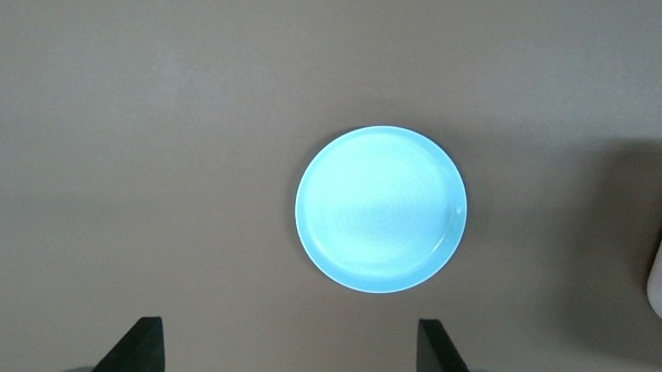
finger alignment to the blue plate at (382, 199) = 8.2 centimeters right and 1.2 centimeters up
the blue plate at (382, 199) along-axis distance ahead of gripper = 31.6 centimeters
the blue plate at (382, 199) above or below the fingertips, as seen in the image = above
